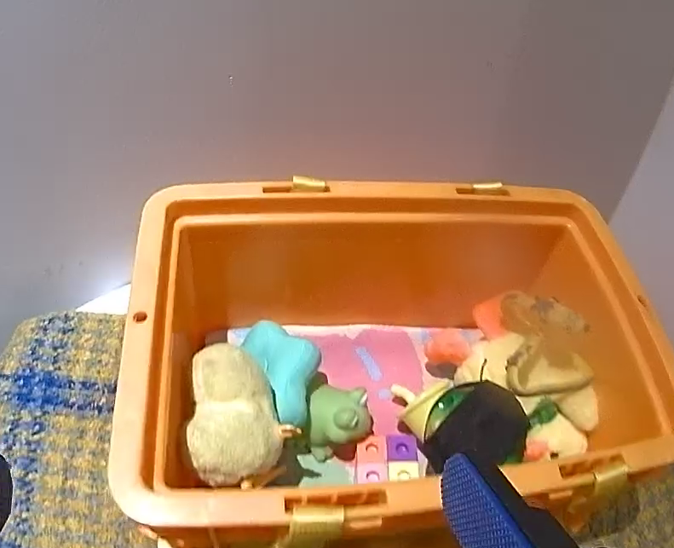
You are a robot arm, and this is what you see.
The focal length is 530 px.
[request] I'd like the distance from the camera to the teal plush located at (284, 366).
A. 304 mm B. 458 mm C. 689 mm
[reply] A
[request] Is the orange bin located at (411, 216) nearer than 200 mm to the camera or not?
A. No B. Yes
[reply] A
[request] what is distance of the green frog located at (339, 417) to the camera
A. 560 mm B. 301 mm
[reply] B
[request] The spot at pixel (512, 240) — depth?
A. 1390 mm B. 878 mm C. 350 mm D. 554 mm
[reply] C
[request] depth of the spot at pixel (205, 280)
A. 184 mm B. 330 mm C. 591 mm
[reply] B
